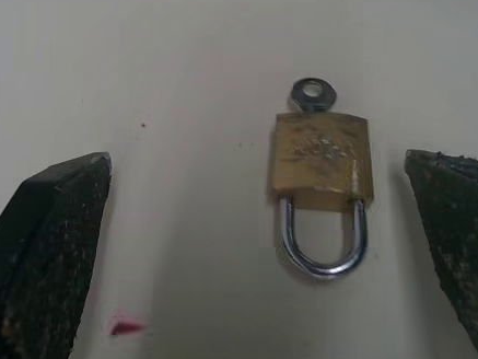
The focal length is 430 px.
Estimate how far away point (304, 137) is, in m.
0.107
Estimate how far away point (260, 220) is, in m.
0.107
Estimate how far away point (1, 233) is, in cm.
6.5
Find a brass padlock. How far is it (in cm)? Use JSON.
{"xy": [322, 171], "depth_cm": 10.1}
